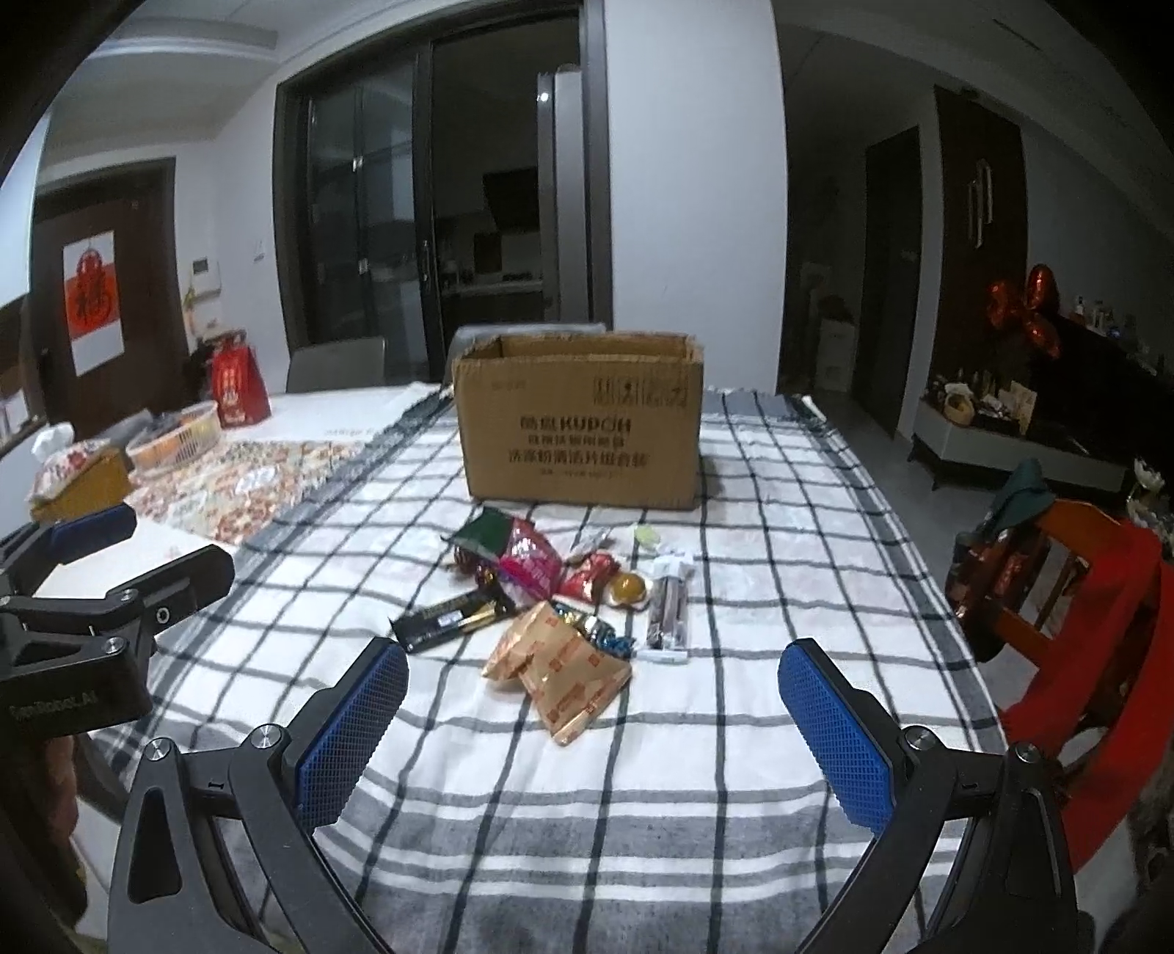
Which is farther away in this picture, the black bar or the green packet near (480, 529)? The green packet.
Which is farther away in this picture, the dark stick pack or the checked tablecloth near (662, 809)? The dark stick pack.
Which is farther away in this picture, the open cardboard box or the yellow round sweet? The open cardboard box.
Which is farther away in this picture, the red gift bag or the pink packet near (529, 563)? The red gift bag.
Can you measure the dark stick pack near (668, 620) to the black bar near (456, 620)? 15.2 cm.
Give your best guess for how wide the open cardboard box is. 22.9 cm.
